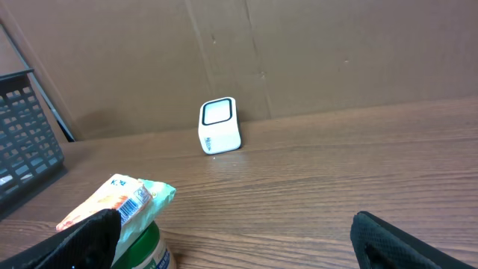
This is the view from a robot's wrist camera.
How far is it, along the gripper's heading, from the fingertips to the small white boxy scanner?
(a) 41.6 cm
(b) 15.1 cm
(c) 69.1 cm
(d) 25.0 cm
(a) 41.6 cm

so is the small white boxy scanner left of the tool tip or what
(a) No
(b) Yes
(b) Yes

